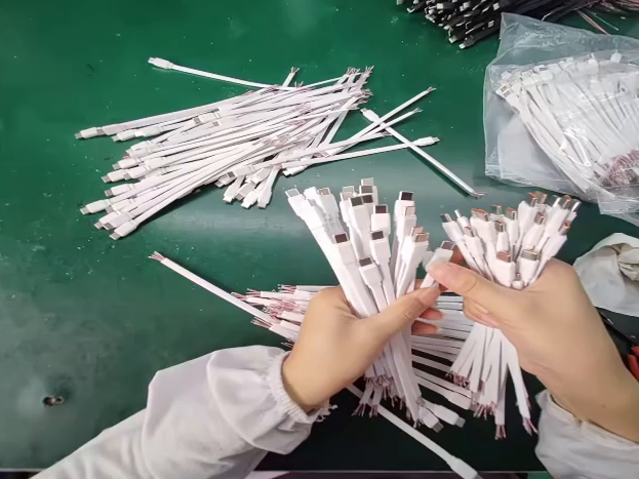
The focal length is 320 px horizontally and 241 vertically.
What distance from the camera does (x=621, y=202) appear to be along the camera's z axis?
30.0 cm

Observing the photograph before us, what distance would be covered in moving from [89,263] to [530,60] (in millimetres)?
592

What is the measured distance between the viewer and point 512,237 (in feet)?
0.57

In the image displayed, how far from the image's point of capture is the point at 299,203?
20.5 cm

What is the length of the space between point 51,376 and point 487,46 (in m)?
0.70

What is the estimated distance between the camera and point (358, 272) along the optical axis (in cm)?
19.0

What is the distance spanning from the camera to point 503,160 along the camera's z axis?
0.35m

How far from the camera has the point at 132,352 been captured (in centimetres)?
27.3

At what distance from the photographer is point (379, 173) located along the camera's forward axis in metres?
0.35

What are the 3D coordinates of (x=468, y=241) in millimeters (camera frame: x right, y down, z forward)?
(90, 2, 191)

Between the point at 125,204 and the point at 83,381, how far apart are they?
20.7cm

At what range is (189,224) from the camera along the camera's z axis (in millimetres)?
324

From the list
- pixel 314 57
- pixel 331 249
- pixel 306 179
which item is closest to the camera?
pixel 331 249

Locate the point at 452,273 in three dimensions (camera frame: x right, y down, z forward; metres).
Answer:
(0.080, 0.028, 0.191)

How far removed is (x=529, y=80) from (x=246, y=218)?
384mm

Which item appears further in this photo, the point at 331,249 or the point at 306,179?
the point at 306,179

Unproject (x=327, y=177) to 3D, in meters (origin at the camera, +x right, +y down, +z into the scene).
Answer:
(0.009, -0.087, 0.353)

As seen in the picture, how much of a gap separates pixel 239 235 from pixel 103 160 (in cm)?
18.2

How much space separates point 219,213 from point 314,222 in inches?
6.49

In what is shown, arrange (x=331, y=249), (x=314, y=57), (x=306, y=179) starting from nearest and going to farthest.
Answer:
(x=331, y=249) → (x=306, y=179) → (x=314, y=57)

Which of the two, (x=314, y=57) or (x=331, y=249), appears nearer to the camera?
(x=331, y=249)

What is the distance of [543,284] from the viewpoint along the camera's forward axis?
0.579 feet
